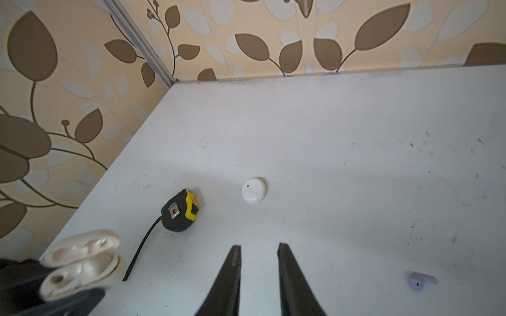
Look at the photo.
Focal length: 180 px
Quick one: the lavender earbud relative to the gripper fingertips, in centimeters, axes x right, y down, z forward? 20.9, 10.5, 14.0
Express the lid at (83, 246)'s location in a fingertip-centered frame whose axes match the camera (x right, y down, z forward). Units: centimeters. -15.9, 2.8, 6.7
